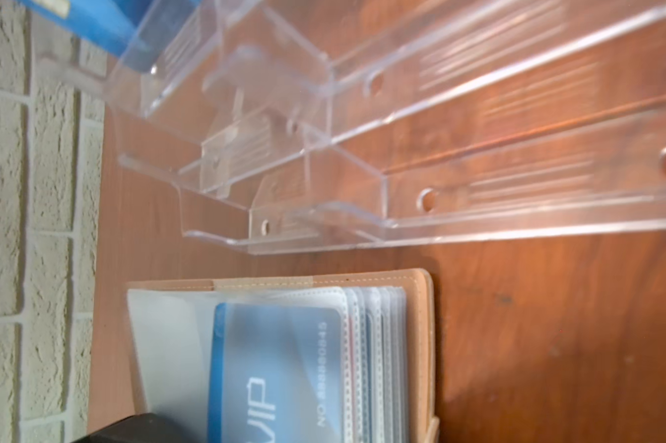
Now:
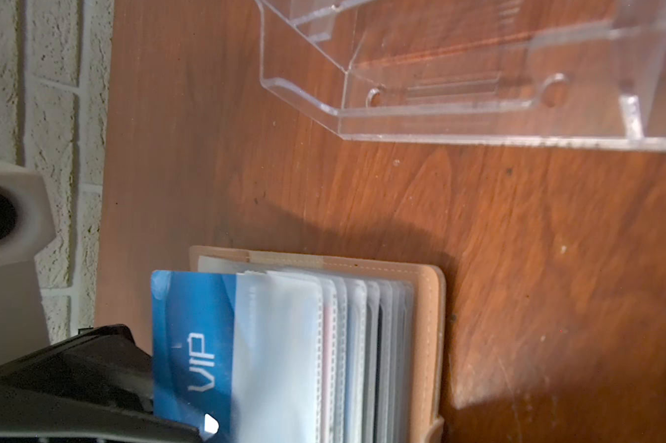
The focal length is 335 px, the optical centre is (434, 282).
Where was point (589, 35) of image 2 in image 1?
[358, 186]
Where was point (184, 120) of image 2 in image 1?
[154, 250]
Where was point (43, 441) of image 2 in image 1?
moved
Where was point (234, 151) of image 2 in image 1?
[189, 271]
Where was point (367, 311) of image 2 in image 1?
moved
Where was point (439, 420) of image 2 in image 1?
moved
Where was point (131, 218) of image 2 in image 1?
[117, 337]
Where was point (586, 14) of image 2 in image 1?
[354, 174]
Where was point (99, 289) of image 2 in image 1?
[91, 408]
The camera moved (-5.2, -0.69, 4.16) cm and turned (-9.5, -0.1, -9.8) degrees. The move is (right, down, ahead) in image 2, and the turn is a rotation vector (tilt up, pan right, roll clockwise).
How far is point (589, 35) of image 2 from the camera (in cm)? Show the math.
Same point in image 1: (358, 186)
Lens distortion: small, but non-square pixels can throw off triangulation
Estimated depth ≈ 7.0 cm
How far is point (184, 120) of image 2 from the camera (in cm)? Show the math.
Same point in image 1: (154, 250)
Lens distortion: small, but non-square pixels can throw off triangulation
Estimated depth ≈ 22.2 cm
